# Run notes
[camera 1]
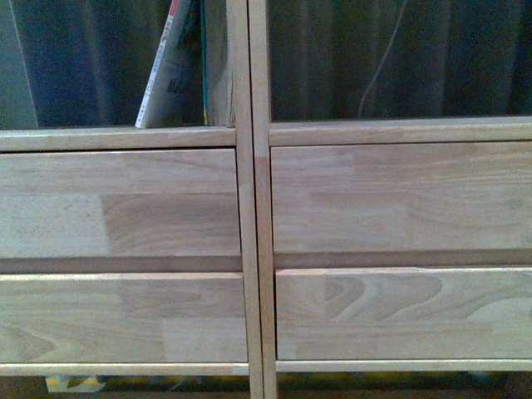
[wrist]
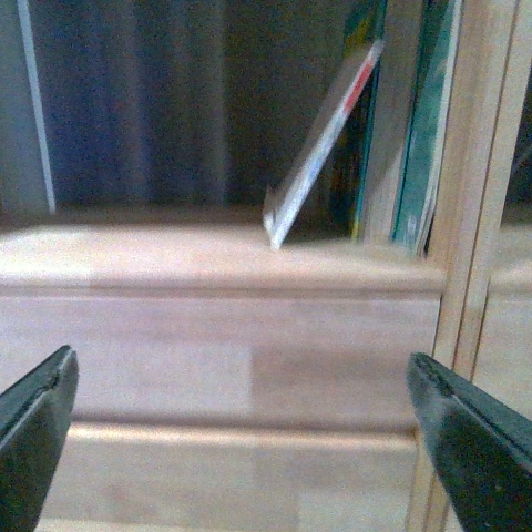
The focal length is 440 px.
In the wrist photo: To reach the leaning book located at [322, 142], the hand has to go right.
